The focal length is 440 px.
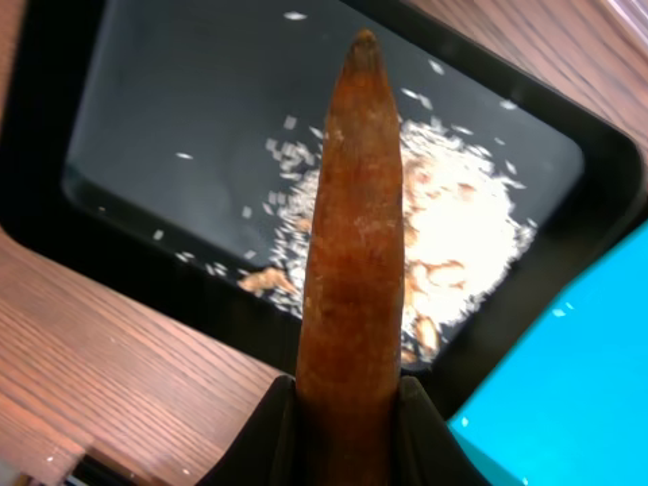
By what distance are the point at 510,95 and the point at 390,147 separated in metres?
0.156

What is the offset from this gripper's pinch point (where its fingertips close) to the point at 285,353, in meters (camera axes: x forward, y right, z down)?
(0.166, -0.026, 0.031)

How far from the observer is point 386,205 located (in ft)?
0.265

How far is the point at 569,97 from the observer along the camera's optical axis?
0.643 feet

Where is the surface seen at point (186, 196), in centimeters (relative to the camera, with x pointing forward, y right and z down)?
(25.1, -7.7, -2.6)

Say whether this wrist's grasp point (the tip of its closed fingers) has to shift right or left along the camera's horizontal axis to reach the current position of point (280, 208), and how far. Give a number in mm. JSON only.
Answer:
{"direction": "left", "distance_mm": 28}

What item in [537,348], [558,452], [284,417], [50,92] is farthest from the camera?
[558,452]

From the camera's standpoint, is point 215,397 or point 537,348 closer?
point 537,348

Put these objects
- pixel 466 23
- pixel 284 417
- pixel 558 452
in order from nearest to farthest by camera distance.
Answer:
pixel 284 417 → pixel 466 23 → pixel 558 452

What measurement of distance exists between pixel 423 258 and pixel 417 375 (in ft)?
0.284

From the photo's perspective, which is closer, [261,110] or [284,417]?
[284,417]

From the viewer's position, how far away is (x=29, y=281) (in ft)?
0.955

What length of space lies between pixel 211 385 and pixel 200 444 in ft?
0.192

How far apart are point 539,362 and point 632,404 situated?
0.228 ft

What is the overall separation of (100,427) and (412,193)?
29.0cm

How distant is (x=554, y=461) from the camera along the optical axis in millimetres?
292

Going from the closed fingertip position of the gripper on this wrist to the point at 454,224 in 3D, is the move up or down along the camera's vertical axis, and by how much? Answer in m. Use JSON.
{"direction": "up", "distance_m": 0.044}

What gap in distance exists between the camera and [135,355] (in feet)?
0.998

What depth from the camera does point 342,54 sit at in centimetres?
21.1

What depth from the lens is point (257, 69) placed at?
219 millimetres

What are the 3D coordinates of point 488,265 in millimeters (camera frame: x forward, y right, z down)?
(239, 91, 12)

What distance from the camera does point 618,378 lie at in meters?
0.261

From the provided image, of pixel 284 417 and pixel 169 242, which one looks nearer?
pixel 284 417

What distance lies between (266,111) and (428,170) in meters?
0.088

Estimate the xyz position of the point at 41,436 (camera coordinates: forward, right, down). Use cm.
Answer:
(34.7, -21.8, 15.0)

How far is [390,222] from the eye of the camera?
81mm

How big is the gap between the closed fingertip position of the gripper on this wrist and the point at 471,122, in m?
0.167
